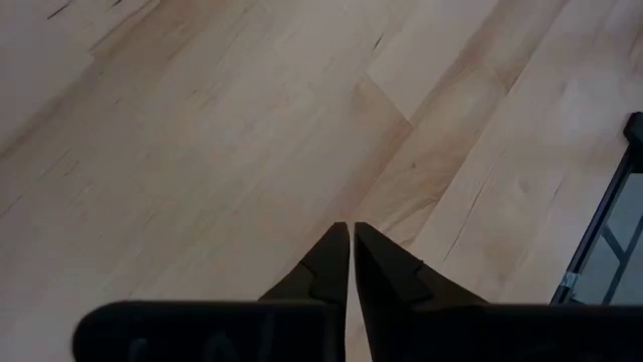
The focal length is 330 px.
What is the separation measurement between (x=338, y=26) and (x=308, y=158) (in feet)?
0.244

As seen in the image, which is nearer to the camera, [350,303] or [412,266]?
[412,266]

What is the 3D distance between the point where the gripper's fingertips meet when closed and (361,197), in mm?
80

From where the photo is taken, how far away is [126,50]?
137 mm

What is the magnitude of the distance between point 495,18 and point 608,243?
0.235m

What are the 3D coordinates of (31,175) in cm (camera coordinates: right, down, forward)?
(-11.5, -0.3, 12.6)

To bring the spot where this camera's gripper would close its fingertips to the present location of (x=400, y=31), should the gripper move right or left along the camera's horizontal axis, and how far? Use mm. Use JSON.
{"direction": "right", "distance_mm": 36}

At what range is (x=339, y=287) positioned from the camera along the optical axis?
6.4 centimetres

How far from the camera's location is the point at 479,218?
0.229m

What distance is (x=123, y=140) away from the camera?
0.138m

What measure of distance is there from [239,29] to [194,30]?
0.068 ft

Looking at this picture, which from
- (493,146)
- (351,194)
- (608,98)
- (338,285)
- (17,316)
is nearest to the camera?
(338,285)

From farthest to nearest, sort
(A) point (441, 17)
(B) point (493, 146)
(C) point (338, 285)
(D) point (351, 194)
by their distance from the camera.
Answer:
1. (B) point (493, 146)
2. (A) point (441, 17)
3. (D) point (351, 194)
4. (C) point (338, 285)

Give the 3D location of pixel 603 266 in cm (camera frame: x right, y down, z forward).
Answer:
(25.7, 7.6, 29.6)

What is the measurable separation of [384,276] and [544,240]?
0.252 metres

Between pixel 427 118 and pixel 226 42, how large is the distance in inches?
4.95

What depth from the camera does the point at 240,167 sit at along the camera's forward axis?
0.159 metres

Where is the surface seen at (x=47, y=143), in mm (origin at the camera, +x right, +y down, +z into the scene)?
(-110, -16, 128)

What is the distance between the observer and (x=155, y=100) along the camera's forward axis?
0.468ft

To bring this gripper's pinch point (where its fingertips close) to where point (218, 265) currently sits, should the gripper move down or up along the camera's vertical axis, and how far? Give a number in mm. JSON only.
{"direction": "down", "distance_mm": 21}

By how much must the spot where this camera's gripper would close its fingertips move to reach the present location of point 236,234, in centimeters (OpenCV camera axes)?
(-5.3, 0.6, 5.1)

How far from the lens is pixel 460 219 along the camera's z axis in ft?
0.727

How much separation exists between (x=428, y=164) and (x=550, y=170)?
126mm

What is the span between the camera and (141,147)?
141mm

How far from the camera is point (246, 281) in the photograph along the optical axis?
0.535 feet

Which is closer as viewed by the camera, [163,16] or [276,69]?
[163,16]

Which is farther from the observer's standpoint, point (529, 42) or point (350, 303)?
point (529, 42)
